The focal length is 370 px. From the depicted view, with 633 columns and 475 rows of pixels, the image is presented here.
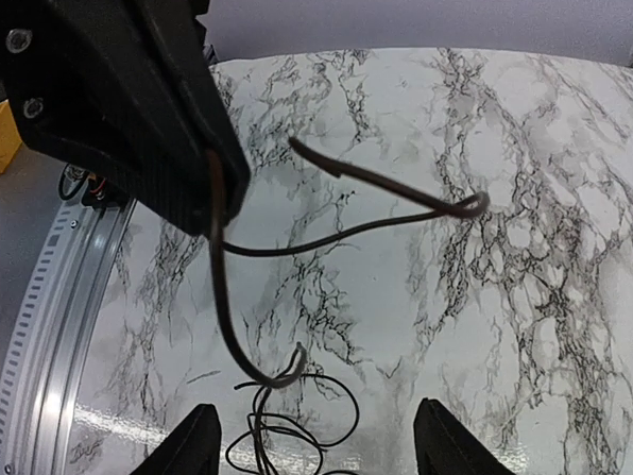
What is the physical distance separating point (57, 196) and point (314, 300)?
37.1 centimetres

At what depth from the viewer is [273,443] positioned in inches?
8.56

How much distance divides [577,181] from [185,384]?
1.260 feet

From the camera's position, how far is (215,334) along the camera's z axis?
26.6 cm

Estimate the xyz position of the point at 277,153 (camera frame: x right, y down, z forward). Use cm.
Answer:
(-3.8, -8.3, 35.5)

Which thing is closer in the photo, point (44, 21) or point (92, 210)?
point (44, 21)

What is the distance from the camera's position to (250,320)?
267 mm

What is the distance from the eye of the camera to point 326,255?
28.7 cm

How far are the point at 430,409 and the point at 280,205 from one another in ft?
0.83

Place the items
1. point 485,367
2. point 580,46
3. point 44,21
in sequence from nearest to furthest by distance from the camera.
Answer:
point 44,21 → point 485,367 → point 580,46

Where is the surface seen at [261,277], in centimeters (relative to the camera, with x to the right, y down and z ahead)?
(-4.3, 3.2, 28.6)

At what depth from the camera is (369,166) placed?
329 millimetres

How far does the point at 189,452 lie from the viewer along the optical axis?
0.07 meters

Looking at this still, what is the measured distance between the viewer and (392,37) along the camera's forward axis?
0.49m

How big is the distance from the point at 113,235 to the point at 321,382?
25.5cm

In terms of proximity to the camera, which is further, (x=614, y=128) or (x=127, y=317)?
(x=614, y=128)

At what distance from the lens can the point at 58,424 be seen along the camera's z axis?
0.780 feet

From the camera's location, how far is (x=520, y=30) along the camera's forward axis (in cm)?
43.4

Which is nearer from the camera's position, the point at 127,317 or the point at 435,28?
the point at 127,317

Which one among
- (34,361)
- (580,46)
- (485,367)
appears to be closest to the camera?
(485,367)

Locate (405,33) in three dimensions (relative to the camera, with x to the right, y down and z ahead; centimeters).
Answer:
(13.2, -30.2, 47.7)

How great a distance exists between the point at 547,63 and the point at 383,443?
0.48 m

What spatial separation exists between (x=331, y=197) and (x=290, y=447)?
0.668 ft
